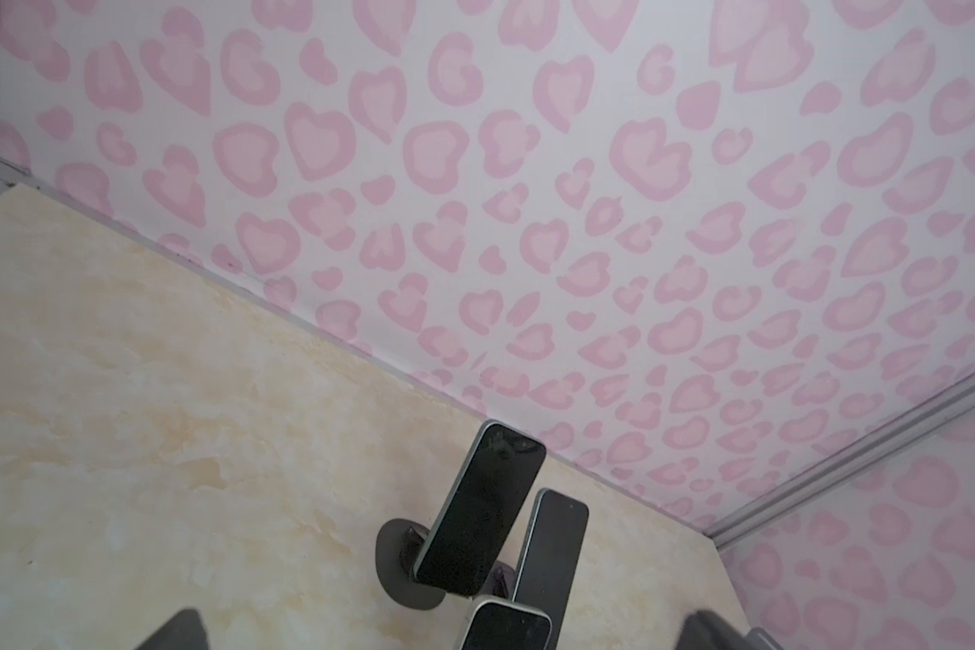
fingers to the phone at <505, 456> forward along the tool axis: 28.0 centimeters
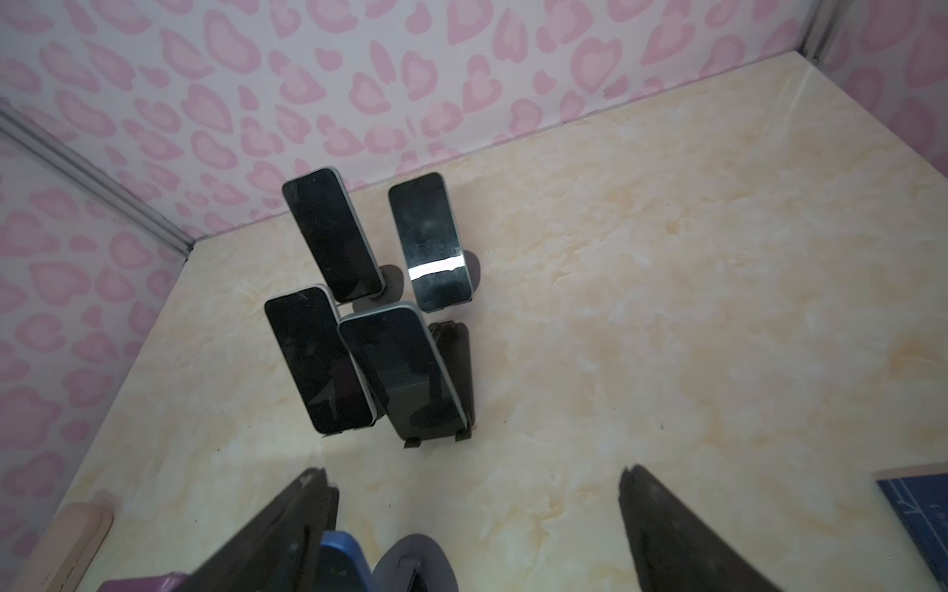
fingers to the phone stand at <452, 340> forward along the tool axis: 27.2 centimeters
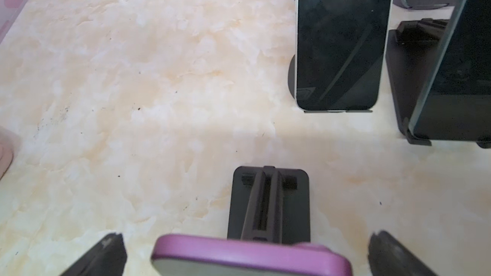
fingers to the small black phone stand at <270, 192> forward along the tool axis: 8.4 centimeters
